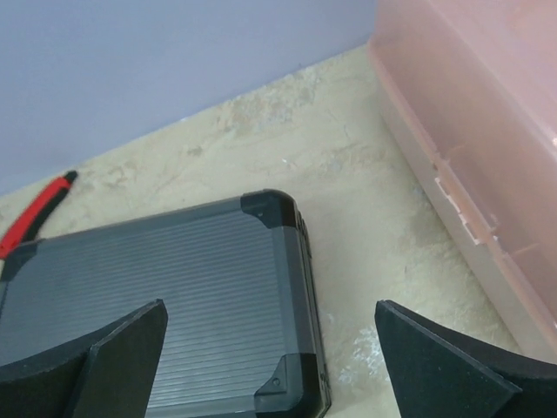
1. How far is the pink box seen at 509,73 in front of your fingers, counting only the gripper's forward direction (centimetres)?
About 14.7 cm
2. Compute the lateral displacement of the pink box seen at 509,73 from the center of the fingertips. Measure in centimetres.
Right by 15.0 cm
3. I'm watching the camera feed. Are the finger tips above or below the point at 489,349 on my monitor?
Above
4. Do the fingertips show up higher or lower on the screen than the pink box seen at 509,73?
Lower
